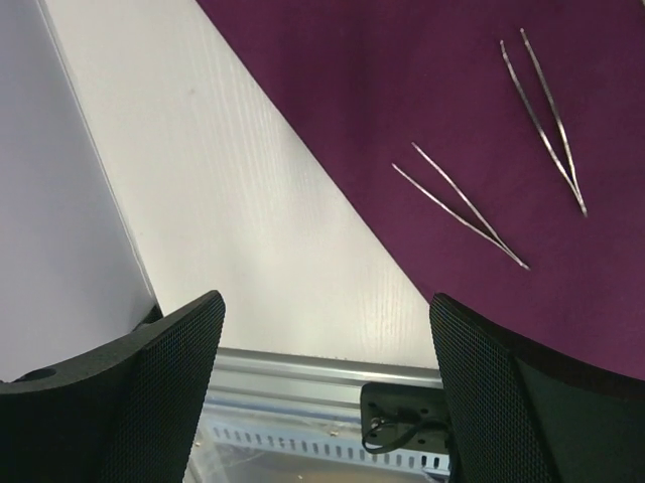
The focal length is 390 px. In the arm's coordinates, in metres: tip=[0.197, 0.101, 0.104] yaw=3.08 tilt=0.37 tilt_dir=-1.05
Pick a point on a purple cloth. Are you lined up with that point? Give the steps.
Purple cloth: pixel (368, 77)
Where the gripper would land: (361, 198)
Offset right in the image: about 0.001 m
Offset up in the image: about 0.065 m
Image right, in the arm's axes = (cos(yaw), sin(yaw)) = (cos(3.08), sin(3.08)) = (-0.998, 0.062)
Image up, in the arm's axes = (-sin(yaw), cos(yaw)) = (-0.062, -0.998)
Move = offset right * image right + offset up * image up = 0.001 * (-0.998, 0.062) + 0.065 * (-0.062, -0.998) = (-0.005, -0.065) m
Goal = tip + move = (0.197, 0.101) + (-0.005, -0.065) = (0.192, 0.036) m
Distance to move = sqrt((-0.005)^2 + (-0.065)^2) = 0.065 m
Lined up (within 0.02 m)? 0.065 >= 0.02, so no
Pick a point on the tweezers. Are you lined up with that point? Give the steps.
Tweezers: pixel (494, 236)
Where the gripper would land: (361, 198)
Offset right in the image: about 0.076 m
Offset up in the image: about -0.016 m
Image right, in the arm's axes = (cos(yaw), sin(yaw)) = (cos(3.08), sin(3.08)) = (-0.998, 0.062)
Image up, in the arm's axes = (-sin(yaw), cos(yaw)) = (-0.062, -0.998)
Move = offset right * image right + offset up * image up = 0.076 * (-0.998, 0.062) + (-0.016) * (-0.062, -0.998) = (-0.075, 0.021) m
Goal = tip + move = (0.197, 0.101) + (-0.075, 0.021) = (0.122, 0.122) m
Distance to move = sqrt((-0.075)^2 + 0.021^2) = 0.078 m
Lined up (within 0.02 m)? 0.078 >= 0.02, so no
